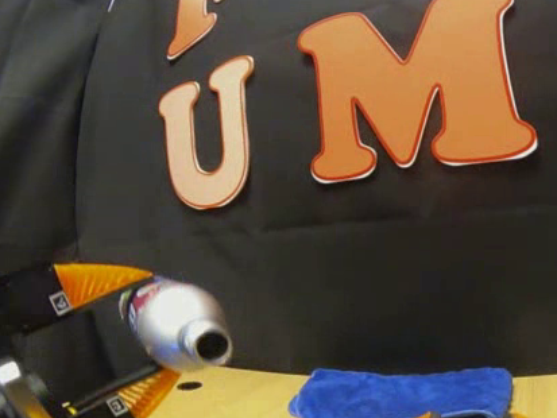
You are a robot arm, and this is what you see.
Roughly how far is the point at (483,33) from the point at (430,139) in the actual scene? 0.203m
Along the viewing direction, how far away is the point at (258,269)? 0.812m
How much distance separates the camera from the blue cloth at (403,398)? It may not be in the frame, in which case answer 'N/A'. 0.568m
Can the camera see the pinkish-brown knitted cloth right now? no
